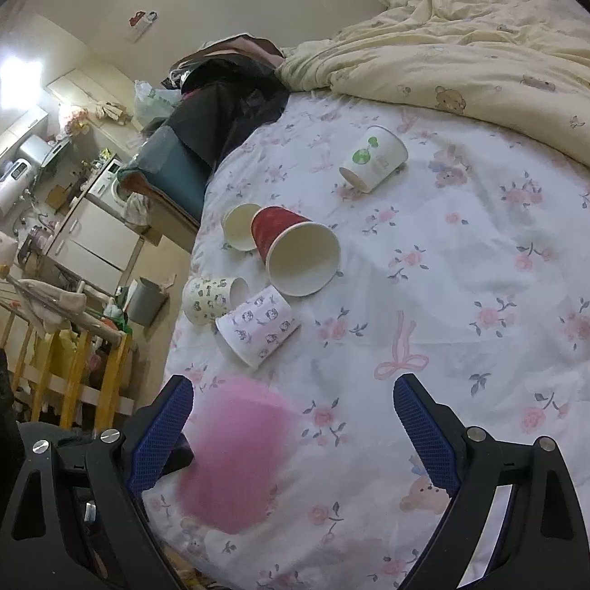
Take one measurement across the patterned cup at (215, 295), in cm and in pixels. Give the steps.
True span: about 5.2 cm
Opposite edges: (215, 278), (215, 319)
Span in pixels = 319 - 278 = 41 px
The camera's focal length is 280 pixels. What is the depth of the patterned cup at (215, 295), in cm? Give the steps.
Depth = focal length * true span / span in pixels = 280 * 5.2 / 41 = 35.5 cm
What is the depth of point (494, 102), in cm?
22.1
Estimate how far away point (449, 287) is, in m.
0.23
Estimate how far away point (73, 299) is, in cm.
112.8
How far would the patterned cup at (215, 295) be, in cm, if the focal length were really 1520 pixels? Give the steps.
Depth = focal length * true span / span in pixels = 1520 * 5.2 / 41 = 192.8 cm
